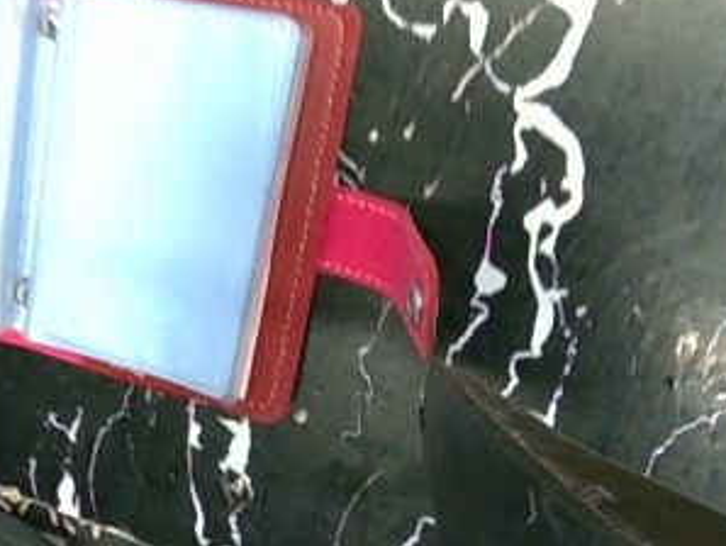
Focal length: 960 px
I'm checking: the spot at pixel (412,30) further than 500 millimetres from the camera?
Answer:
no
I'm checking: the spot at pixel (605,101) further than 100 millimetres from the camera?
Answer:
yes
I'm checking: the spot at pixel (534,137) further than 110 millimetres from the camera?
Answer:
yes
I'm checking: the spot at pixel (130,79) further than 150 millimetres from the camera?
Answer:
yes
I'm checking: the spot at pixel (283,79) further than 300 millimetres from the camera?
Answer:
no
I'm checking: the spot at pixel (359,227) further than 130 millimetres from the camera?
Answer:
yes
